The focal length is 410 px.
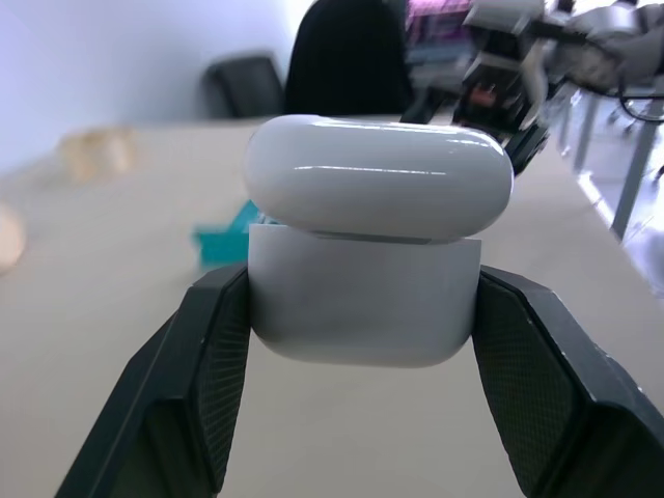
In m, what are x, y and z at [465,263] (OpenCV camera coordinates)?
(0.028, 0.003, 0.086)

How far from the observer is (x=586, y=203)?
1.522 ft

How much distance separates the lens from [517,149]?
322 millimetres

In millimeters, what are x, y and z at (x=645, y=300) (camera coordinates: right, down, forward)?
(242, 38, 312)

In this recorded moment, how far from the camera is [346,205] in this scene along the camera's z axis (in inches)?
3.04

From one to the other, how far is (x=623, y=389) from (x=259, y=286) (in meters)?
0.07

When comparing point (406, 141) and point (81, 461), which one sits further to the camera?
point (406, 141)

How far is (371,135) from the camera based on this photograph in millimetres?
78

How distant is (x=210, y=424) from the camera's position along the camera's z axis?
64 mm

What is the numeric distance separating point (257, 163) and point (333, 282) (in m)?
0.03

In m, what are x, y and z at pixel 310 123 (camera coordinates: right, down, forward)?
(-0.004, -0.025, 0.080)

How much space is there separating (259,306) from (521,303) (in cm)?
5.3

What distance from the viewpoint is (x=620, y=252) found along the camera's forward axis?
0.37 m

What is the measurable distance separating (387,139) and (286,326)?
44 mm

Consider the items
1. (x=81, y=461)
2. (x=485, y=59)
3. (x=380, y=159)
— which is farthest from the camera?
(x=485, y=59)

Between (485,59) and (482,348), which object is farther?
(485,59)

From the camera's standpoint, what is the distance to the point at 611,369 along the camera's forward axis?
60 mm

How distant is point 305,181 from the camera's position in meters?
0.08

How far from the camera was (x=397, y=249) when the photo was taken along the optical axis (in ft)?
0.28

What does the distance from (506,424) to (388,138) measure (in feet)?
0.19

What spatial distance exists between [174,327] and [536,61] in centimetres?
32.8

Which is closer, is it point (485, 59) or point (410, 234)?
point (410, 234)

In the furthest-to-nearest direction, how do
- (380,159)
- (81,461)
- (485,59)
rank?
(485,59), (380,159), (81,461)
